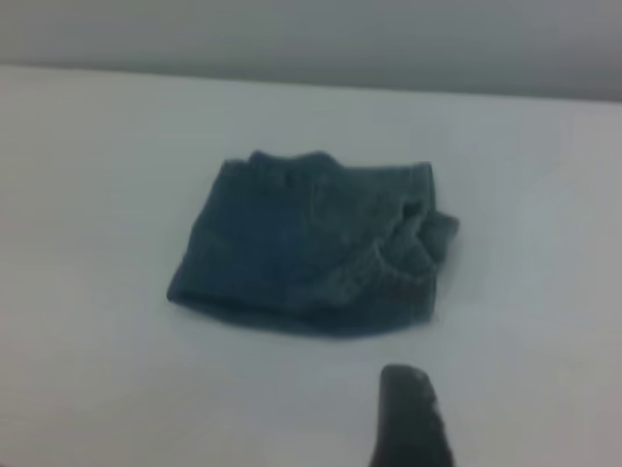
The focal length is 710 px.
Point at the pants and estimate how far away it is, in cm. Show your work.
Location: (315, 245)
Endpoints: (192, 231), (446, 256)
Size in pixels = √((446 - 192)² + (256 - 231)²) = 255 px
True size ≈ 26.4 cm
Depth = focal length × true size / size in pixels = 710 × 26.4 / 255 = 73.5 cm
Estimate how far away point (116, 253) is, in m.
0.780
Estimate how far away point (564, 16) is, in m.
0.792
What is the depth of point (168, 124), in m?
0.927
